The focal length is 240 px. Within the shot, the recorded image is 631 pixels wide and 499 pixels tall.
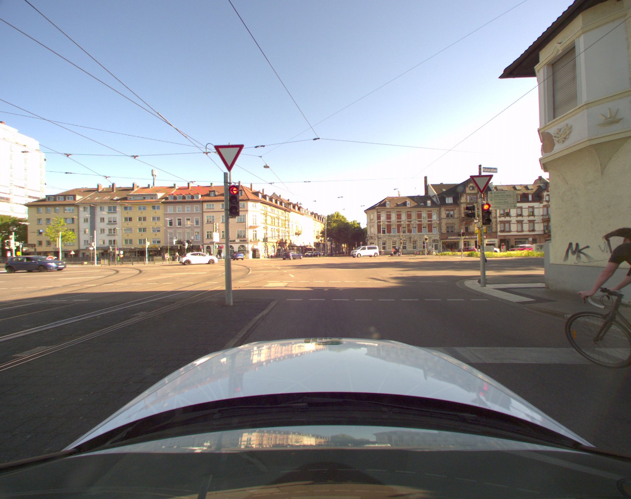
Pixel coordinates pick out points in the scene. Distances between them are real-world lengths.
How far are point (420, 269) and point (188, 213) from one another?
58.5 metres

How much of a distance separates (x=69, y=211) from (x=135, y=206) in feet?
60.8

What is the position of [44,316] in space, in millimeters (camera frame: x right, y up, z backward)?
(-6298, -1547, -5397)

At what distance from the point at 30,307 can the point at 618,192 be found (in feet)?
50.6

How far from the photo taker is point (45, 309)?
20.3 feet

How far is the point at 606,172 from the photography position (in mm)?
6004

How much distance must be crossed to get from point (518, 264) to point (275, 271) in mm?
18957

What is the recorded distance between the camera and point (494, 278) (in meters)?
10.7

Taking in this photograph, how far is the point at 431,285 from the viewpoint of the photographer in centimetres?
963

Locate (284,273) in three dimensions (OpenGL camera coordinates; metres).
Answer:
(-2.21, -1.53, -14.69)

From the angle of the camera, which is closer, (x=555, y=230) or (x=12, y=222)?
(x=555, y=230)

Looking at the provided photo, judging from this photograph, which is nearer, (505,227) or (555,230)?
(555,230)

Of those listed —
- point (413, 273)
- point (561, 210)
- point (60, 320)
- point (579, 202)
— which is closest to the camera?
point (60, 320)

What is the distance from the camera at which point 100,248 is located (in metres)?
57.1

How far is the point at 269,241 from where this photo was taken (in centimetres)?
6337

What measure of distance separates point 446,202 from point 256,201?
46.6m

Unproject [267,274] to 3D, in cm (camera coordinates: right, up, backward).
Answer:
(-304, -153, -1374)

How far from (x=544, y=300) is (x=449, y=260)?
19.8 metres

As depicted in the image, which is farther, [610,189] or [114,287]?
[114,287]

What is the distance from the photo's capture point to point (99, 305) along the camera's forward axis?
6.55 meters

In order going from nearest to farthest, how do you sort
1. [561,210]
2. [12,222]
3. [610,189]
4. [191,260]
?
1. [610,189]
2. [561,210]
3. [191,260]
4. [12,222]

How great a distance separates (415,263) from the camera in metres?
21.6

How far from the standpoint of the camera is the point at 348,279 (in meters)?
11.5
